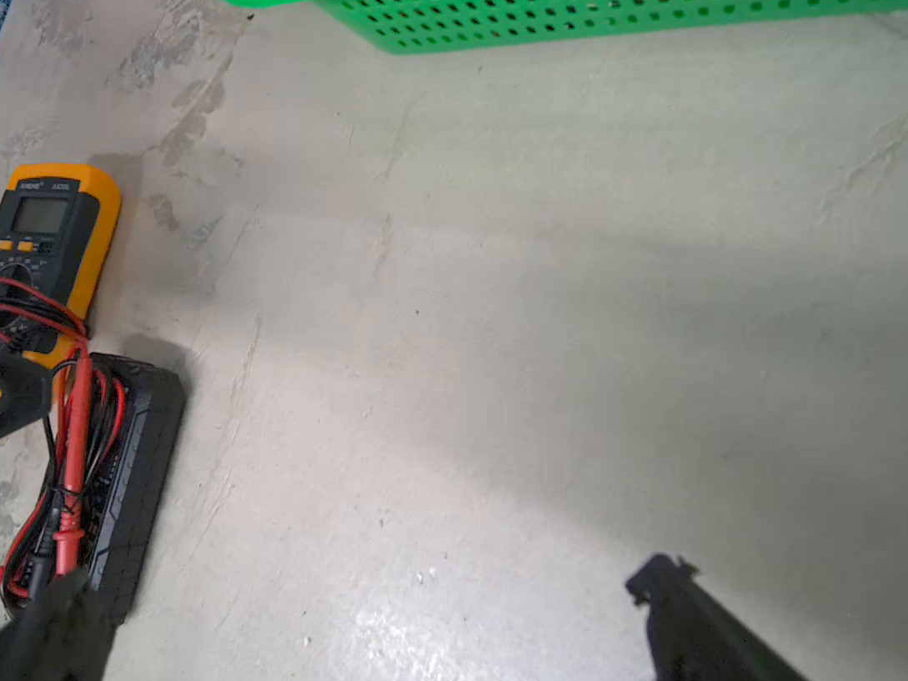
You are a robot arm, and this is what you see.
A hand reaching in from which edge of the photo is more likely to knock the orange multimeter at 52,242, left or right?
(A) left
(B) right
A
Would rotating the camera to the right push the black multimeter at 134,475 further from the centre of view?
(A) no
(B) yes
B
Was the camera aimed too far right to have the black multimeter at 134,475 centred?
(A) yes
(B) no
A
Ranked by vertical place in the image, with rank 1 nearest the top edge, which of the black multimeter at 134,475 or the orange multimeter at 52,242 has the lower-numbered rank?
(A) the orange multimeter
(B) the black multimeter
A
